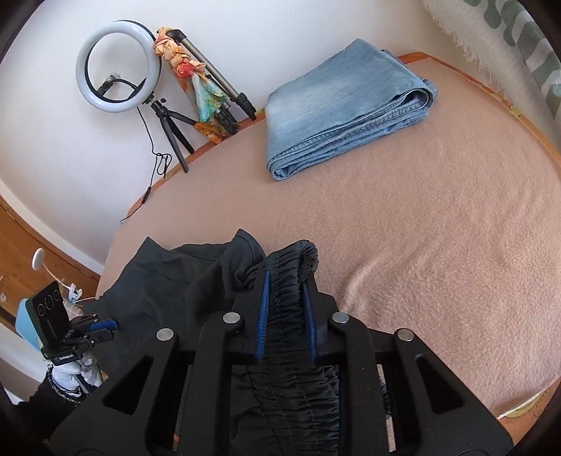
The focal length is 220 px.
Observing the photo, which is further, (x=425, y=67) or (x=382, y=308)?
(x=425, y=67)

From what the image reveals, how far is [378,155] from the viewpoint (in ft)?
0.718

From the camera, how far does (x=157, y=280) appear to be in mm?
288

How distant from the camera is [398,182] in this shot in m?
0.188

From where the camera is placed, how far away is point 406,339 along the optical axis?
60 millimetres

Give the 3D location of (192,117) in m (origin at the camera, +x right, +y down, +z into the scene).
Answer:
(-0.241, -0.284, 0.501)

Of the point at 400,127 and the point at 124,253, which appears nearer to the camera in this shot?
the point at 400,127

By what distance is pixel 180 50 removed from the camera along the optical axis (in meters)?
0.288

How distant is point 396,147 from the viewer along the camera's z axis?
210 millimetres

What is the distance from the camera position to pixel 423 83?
0.172m

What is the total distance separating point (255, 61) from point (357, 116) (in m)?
0.336

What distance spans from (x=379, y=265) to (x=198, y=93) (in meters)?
0.438

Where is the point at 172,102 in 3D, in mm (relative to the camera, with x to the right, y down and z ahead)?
(-287, -318, 453)

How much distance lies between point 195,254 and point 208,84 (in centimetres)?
34.5

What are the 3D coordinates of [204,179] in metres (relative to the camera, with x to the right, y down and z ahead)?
(-0.159, -0.089, 0.423)

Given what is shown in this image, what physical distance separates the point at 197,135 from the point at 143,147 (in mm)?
214

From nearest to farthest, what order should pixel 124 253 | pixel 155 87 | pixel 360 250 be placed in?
pixel 360 250
pixel 155 87
pixel 124 253

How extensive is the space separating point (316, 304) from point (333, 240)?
11.3cm

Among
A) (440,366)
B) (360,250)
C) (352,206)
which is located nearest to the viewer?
(440,366)

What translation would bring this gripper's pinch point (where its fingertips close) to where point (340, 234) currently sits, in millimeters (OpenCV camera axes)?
(54, -26, 64)

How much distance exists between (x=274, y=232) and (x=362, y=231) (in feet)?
0.317

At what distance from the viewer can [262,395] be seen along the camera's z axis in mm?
108

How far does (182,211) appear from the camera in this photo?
40.0 centimetres

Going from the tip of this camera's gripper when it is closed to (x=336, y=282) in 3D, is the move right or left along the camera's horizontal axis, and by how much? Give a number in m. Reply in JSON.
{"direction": "right", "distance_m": 0.045}

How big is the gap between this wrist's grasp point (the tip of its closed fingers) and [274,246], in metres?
0.098

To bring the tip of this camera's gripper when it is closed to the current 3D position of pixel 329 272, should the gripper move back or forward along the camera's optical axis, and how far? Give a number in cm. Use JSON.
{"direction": "forward", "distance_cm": 4.9}

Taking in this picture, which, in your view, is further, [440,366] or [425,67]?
[425,67]
